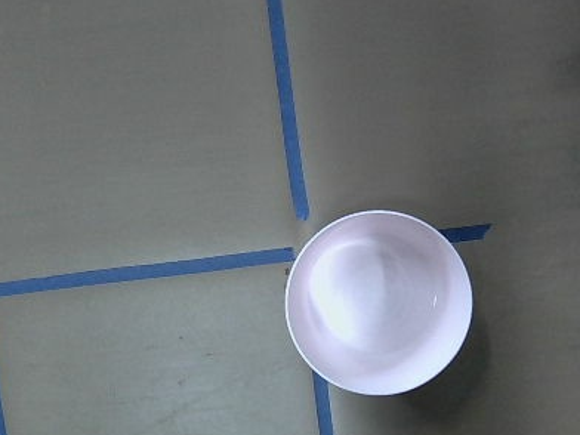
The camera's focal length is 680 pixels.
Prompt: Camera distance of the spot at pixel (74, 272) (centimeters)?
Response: Around 49.3cm.

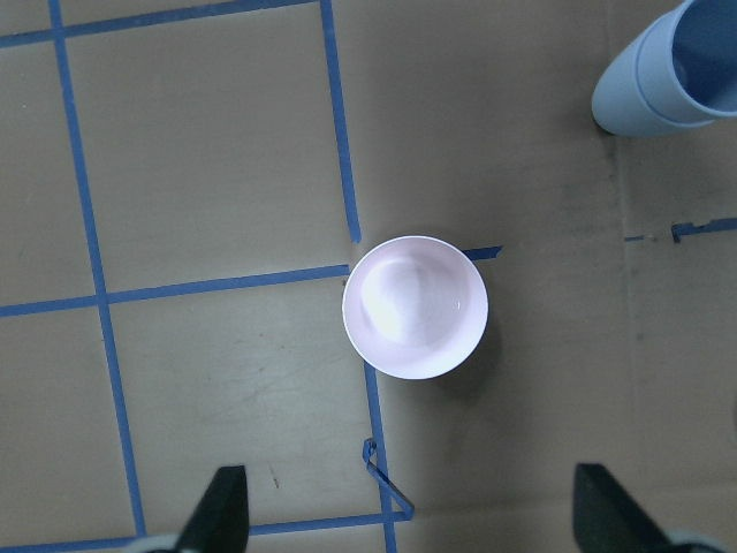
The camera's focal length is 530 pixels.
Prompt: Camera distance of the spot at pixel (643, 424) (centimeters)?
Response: Around 48.4cm.

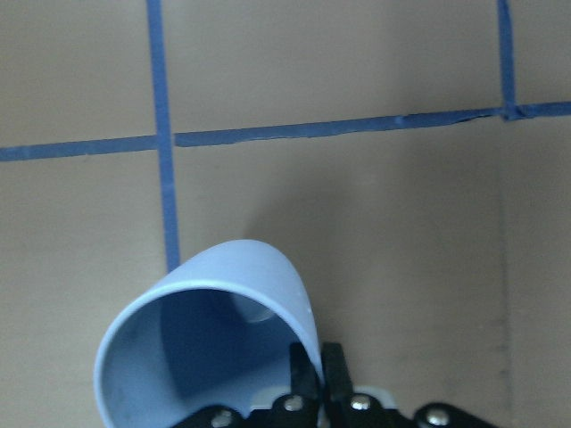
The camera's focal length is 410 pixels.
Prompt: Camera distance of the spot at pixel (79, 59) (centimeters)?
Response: Around 28.8cm.

